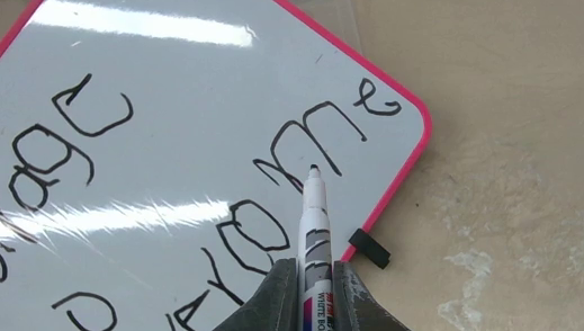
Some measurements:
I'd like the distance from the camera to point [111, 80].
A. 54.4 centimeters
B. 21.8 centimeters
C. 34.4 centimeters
C
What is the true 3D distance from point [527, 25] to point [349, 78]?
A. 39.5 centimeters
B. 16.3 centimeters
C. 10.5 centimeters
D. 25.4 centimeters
B
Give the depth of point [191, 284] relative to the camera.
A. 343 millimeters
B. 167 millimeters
A
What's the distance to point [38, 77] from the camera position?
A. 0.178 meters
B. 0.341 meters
B
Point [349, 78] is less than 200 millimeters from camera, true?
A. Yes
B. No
B
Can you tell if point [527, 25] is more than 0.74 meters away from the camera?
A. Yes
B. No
B
